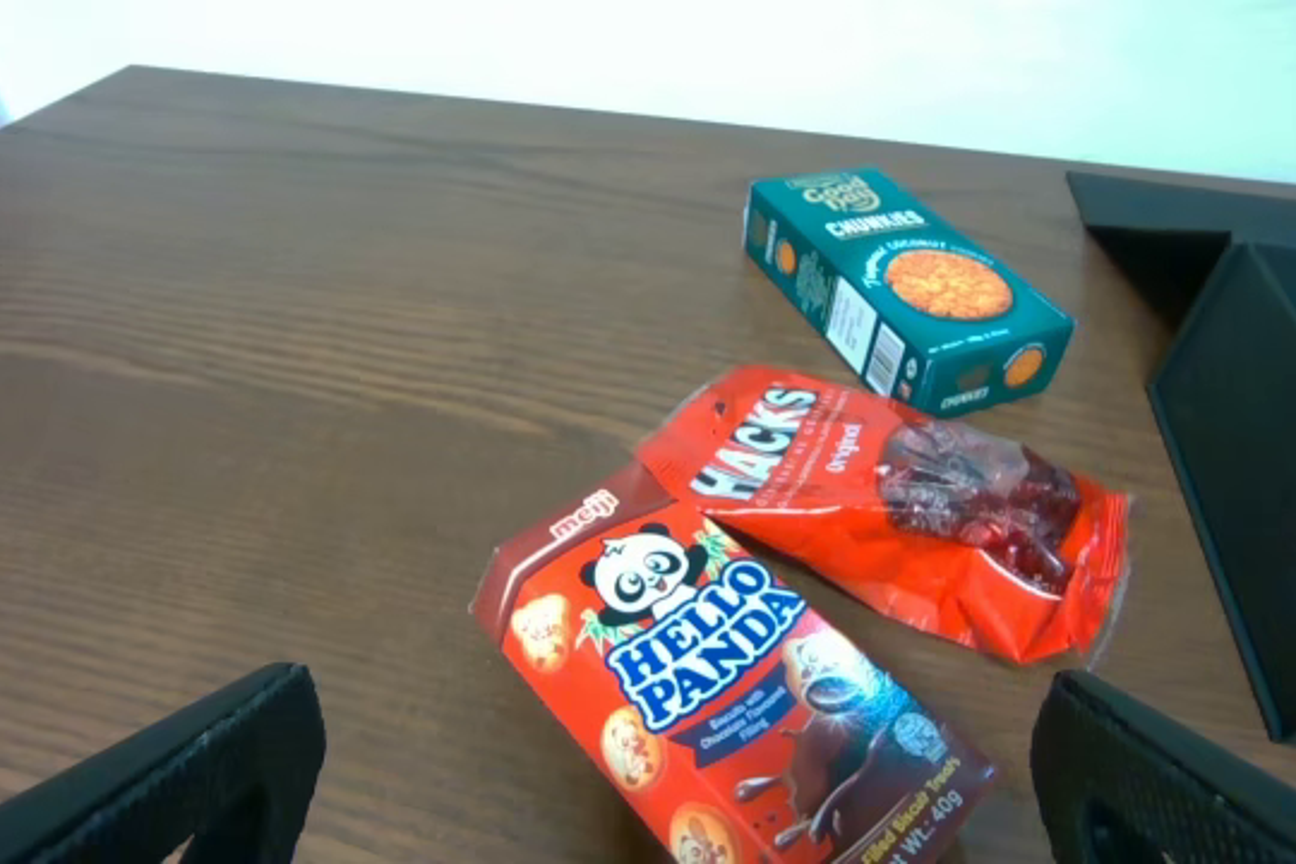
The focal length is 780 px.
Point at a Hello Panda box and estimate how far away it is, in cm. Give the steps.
Position in the image: (771, 752)
Endpoints: (630, 803), (806, 602)
Size in the image = √((806 - 630)² + (803 - 602)²) = 267 px
True size ≈ 7.1 cm
Depth = focal length × true size / size in the image = 780 × 7.1 / 267 = 20.7 cm
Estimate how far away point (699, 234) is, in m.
0.459
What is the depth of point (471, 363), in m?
0.362
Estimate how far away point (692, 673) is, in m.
0.207
